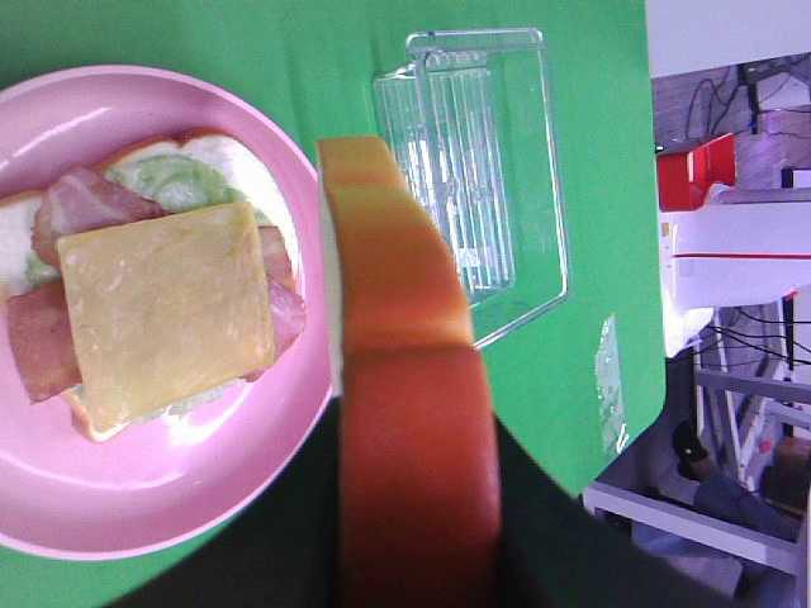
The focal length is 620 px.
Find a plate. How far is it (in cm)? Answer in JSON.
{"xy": [133, 494], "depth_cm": 28.8}
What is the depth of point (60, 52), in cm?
26.8
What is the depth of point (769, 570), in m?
1.699
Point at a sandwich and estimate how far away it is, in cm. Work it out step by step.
Location: (147, 269)
Opposite edges: (101, 164), (198, 403)
Size in pixels = sqrt((198 - 101)^2 + (403 - 164)^2) = 258 px
Actual size: about 11.4 cm
Depth = focal length * actual size / size in pixels = 620 * 11.4 / 258 = 27.4 cm
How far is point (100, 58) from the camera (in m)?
0.279
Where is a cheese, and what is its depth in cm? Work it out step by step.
Location: (167, 291)
Opposite edges: (73, 336), (266, 296)
Size in pixels = sqrt((266 - 73)^2 + (336 - 296)^2) = 197 px
Actual size: about 8.5 cm
Depth = focal length * actual size / size in pixels = 620 * 8.5 / 197 = 26.8 cm
